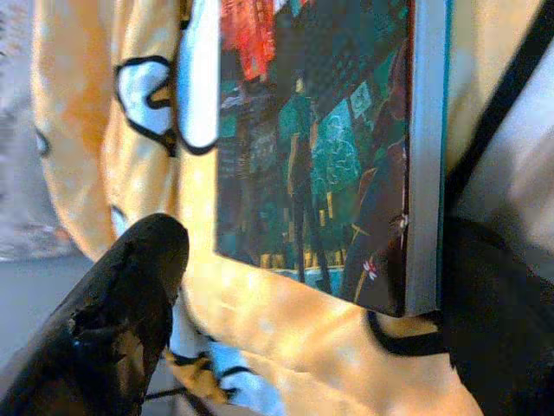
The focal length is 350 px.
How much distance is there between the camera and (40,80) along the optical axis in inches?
12.50

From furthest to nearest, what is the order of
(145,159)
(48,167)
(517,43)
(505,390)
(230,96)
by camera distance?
(48,167), (145,159), (230,96), (517,43), (505,390)

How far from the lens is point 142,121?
0.901 feet

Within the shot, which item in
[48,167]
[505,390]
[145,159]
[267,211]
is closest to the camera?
[505,390]

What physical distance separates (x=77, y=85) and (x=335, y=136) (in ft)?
1.064

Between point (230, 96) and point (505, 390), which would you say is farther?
point (230, 96)

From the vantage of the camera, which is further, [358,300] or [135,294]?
[358,300]

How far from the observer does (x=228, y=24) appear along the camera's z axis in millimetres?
181

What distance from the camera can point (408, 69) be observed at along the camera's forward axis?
0.277 feet

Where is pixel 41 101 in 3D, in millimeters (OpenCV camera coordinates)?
(-225, -96, 331)

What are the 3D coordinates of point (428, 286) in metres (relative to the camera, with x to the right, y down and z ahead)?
(0.037, 0.020, 0.086)

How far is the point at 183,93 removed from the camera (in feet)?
0.885

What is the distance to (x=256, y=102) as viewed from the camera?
158 millimetres

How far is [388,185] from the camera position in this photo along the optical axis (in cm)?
8.7

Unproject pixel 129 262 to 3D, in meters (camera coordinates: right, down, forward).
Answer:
(-0.031, 0.012, 0.073)

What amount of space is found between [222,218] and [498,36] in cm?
14.2

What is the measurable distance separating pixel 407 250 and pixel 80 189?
0.402m

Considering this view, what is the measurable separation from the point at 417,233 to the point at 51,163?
0.401 metres

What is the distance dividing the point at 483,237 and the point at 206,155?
194 mm

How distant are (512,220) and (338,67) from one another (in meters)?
0.065

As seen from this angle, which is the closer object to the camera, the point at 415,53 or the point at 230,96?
the point at 415,53

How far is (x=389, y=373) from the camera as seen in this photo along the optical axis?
0.123 metres

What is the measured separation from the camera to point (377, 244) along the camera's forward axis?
0.091m
